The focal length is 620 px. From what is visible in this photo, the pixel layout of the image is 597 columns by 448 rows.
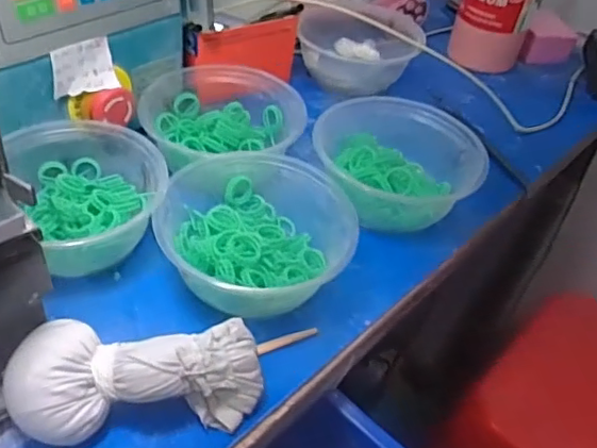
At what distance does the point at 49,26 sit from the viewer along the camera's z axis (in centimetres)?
42.7

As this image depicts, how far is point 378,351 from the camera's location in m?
1.146

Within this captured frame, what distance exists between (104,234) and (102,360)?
101 millimetres

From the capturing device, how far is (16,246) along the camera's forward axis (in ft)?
0.975

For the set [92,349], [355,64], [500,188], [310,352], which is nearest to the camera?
[92,349]

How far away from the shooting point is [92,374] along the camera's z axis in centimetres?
33.3

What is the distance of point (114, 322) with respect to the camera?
0.408 meters

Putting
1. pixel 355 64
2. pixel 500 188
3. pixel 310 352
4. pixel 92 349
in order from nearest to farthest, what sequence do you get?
pixel 92 349 < pixel 310 352 < pixel 500 188 < pixel 355 64

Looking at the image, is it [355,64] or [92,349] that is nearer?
[92,349]

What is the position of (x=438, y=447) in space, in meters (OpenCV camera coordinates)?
(0.268, 0.435, 1.213)

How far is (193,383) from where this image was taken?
33.8 centimetres

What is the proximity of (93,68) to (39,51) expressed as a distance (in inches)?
1.87

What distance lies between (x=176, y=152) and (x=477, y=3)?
15.65 inches

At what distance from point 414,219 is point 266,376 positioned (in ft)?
0.565

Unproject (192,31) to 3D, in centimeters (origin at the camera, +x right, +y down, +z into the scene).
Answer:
(-9.8, -17.4, 55.7)

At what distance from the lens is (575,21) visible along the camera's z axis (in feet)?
2.614

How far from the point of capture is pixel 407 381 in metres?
1.214

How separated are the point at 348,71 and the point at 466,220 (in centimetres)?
21.7

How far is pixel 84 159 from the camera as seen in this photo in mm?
474

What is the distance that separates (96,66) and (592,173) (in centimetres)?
72.8

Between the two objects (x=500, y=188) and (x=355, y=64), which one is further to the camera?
(x=355, y=64)

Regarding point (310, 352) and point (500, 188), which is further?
point (500, 188)

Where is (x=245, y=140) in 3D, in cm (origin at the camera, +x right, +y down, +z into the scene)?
(-4.6, -6.8, 51.1)
